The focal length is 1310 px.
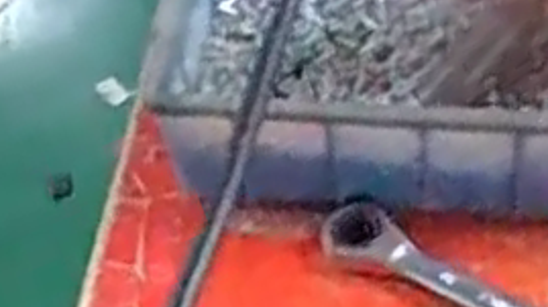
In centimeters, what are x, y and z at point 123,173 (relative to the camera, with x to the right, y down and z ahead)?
(-5.1, 0.7, 44.8)

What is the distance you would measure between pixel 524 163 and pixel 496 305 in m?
0.044

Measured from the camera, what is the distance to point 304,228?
0.424 metres

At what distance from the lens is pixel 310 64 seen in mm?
441

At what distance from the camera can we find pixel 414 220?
42.2cm

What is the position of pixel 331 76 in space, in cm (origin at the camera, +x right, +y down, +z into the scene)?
(1.9, -2.6, 43.9)

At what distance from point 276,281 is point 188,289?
10.7 cm

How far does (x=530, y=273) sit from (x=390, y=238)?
0.047m

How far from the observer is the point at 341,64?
0.442 metres

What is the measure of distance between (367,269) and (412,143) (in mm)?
44

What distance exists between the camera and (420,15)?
1.474 feet

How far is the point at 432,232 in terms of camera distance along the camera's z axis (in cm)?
42.1

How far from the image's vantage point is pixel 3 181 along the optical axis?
4.866 feet

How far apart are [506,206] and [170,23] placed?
12.1cm

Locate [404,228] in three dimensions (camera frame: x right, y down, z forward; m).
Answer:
(0.042, 0.024, 0.423)

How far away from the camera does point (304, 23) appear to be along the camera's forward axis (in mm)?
453

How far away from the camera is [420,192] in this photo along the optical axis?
414 millimetres
